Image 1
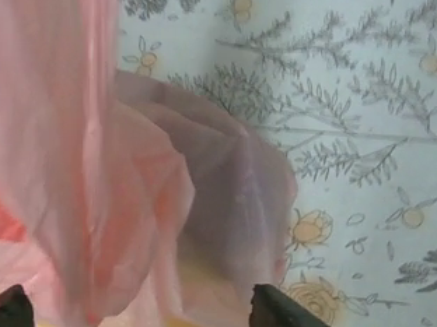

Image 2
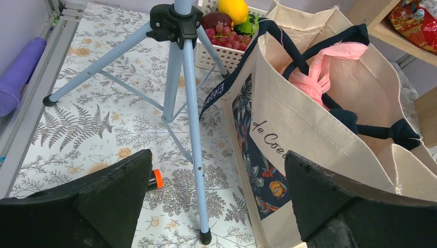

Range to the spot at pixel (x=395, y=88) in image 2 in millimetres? 302 mm.
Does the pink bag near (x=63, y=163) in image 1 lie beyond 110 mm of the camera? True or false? True.
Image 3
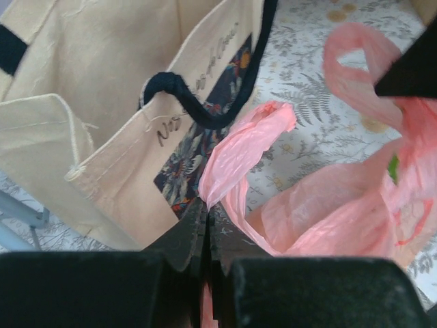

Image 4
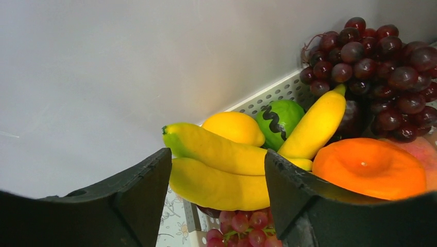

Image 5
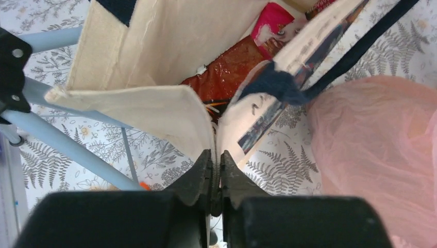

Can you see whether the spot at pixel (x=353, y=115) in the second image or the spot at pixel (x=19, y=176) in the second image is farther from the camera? The spot at pixel (x=19, y=176) in the second image.
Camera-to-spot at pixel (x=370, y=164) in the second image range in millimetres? 213 mm.
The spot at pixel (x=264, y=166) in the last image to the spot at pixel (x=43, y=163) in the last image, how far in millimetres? 385 mm.
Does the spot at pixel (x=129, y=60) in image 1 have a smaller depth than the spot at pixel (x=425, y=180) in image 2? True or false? False.
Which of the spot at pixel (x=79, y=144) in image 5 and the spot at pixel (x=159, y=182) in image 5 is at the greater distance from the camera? The spot at pixel (x=159, y=182) in image 5.
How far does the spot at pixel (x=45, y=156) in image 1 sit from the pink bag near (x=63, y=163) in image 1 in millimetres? 6 mm.
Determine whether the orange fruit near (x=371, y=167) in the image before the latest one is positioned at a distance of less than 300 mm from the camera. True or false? True.
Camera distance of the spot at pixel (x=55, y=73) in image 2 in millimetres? 463 mm.
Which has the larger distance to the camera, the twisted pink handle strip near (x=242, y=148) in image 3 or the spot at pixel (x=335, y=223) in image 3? The spot at pixel (x=335, y=223) in image 3.
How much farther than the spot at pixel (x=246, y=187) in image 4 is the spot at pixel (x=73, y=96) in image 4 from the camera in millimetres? 46 mm.
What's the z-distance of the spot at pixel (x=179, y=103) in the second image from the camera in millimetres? 496 mm.
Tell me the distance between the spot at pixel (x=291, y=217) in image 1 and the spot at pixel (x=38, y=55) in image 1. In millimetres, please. 199 mm.
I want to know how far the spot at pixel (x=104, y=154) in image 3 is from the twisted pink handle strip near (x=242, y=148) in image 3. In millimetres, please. 87 mm.
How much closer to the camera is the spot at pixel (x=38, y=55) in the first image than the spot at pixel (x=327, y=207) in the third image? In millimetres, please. 119 mm.
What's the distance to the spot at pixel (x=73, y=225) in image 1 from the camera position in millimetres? 151 mm.
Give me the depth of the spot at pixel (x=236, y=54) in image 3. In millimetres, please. 349 mm.
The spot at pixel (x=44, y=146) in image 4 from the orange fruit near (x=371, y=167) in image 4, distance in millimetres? 379 mm.
